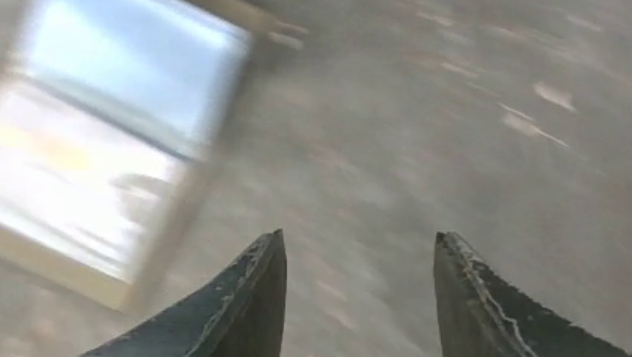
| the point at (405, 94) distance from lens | 13.1 in |
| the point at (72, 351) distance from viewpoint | 12.1 in |
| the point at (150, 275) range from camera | 12.2 in |
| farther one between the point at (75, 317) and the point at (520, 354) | The point at (75, 317) |
